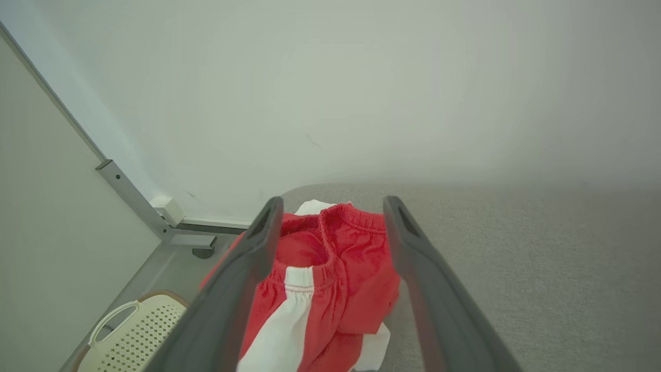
### The grey metal frame leg at (135, 198) is how far from the camera? Give it in centimetres. A rough figure will do. Format: JSON
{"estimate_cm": 79}

### Who's closer to the camera, the cream perforated basket at (129, 336) or pixel (160, 267)? Format: JSON
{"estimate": "cream perforated basket at (129, 336)"}

### Hey, which is nearer the camera, pixel (320, 161) or pixel (479, 260)? Format: JSON
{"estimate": "pixel (479, 260)"}

### What is the depth value of pixel (179, 270)? Give it in centimetres. A rough figure will do. Format: JSON
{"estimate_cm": 84}

### Is pixel (528, 300) out past 48 cm from the camera? Format: JSON
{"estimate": false}

### the depth at pixel (374, 160)? Give it in centimetres. A rough figure will do. Format: JSON
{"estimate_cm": 55}

